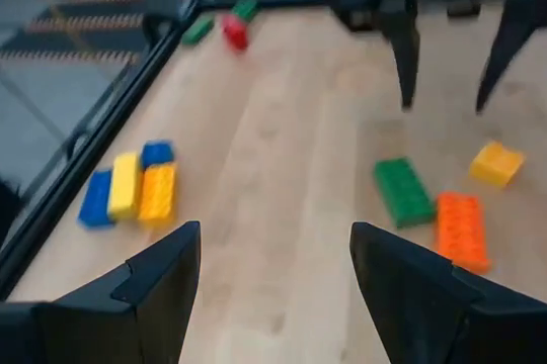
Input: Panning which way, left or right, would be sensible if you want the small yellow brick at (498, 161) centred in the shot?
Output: right
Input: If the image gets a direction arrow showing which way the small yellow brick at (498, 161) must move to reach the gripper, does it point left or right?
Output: left
